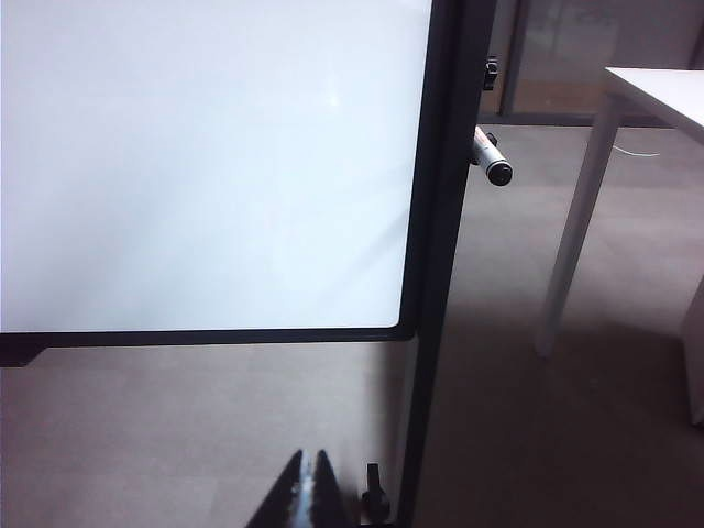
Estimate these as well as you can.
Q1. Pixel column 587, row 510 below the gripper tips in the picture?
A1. yes

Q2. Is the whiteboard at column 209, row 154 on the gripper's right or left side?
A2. left

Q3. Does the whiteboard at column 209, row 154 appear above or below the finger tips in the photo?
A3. above

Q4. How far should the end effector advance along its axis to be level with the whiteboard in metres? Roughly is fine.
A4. approximately 0.28 metres

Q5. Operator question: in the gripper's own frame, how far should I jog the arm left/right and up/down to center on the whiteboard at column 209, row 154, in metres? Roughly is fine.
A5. 0.10 metres left; 0.04 metres down

